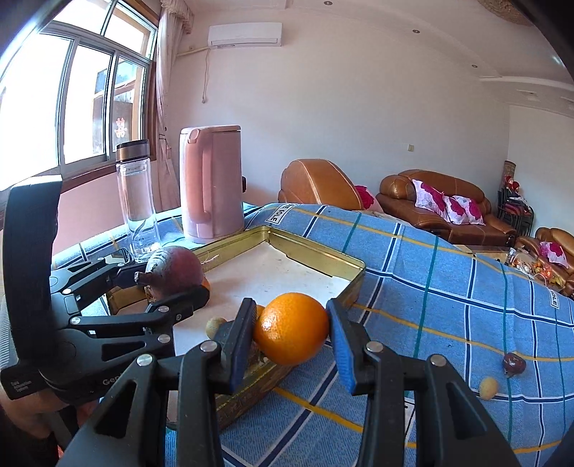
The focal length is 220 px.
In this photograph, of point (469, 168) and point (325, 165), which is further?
point (469, 168)

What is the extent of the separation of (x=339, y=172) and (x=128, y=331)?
1391mm

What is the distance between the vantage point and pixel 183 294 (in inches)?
5.51

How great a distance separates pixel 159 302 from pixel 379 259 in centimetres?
31.4

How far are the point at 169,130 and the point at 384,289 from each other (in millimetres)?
2613

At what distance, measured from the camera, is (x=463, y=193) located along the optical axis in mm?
2201

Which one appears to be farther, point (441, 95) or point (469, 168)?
point (469, 168)

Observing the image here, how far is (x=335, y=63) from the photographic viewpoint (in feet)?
5.81

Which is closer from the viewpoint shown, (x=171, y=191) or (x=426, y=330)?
(x=426, y=330)

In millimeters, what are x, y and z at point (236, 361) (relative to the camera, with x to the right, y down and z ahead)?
(-19, 42, 71)

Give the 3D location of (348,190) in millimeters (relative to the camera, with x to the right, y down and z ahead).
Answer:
(341, -325, 1212)

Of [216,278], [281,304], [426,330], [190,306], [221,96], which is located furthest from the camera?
[221,96]

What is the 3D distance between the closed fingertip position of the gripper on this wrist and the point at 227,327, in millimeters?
49

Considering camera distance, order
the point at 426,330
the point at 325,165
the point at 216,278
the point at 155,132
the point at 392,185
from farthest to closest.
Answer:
1. the point at 392,185
2. the point at 155,132
3. the point at 325,165
4. the point at 216,278
5. the point at 426,330

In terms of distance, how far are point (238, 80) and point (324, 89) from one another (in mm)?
931

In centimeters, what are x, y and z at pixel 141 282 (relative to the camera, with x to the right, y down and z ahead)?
(-10.3, 2.4, 12.7)

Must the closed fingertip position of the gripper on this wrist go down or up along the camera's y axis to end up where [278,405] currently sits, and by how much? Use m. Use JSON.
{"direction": "down", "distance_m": 0.098}

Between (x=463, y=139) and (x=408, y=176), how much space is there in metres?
1.33

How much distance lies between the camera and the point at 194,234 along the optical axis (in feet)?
1.32

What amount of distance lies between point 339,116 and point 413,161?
3.639 ft

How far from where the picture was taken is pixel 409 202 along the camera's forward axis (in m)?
2.04

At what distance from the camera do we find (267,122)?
2070 mm

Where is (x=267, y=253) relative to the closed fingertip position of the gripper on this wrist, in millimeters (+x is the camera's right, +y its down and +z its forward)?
(-38, -26, 242)

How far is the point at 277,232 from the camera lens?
36.7 cm

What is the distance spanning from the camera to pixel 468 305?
0.796ft

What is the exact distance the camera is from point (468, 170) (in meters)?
2.35

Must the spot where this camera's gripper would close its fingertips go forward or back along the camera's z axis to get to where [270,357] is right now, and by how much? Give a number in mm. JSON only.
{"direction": "back", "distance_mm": 35}
